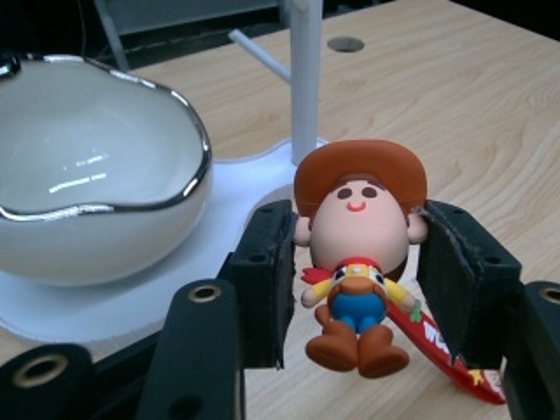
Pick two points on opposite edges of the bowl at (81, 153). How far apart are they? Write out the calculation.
Physical span ≈ 13.1 cm
Edges: (80, 58), (80, 284)
Span in pixels = 284 − 58 = 226 px
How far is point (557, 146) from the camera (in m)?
0.355
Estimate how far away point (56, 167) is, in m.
0.244
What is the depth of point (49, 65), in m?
0.213
